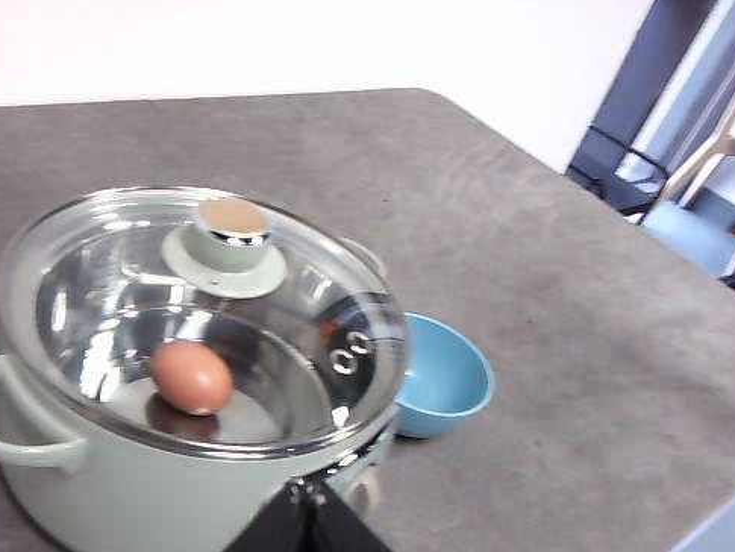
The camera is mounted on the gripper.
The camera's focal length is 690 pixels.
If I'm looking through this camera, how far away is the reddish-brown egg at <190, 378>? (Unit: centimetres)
Depth: 42.8 centimetres.
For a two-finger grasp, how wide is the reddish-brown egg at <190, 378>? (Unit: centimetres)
Roughly 5.6 centimetres.
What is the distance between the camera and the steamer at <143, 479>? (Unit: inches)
About 13.0 inches.
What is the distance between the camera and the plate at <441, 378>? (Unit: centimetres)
About 58.1 centimetres.
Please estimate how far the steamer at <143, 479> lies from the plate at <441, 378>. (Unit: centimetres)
Estimated: 31.9 centimetres.
